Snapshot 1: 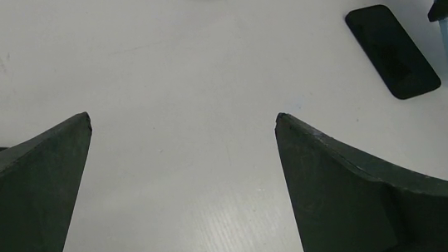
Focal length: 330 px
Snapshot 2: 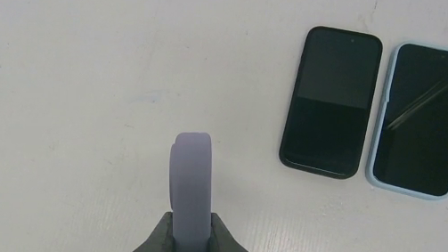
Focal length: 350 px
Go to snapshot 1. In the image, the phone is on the right.
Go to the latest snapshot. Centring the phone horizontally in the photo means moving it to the left.
